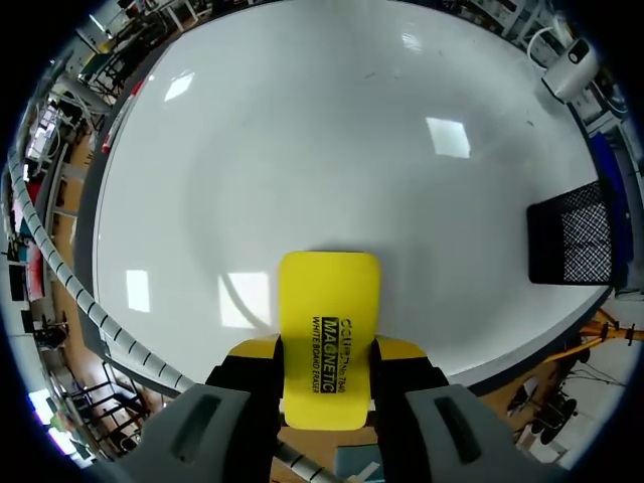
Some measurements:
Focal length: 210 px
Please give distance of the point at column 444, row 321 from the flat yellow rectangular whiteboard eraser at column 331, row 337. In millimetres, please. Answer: It comes to 85 millimetres.
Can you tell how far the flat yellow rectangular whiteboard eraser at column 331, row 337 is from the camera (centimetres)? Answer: Around 9.2 centimetres.
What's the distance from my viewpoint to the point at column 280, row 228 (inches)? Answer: It's roughly 5.2 inches from the lens.
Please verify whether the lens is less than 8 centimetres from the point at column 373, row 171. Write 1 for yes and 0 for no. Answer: 0
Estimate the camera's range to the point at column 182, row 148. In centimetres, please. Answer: It's about 14.4 centimetres away.
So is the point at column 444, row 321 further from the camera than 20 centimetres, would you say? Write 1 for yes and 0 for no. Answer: 0
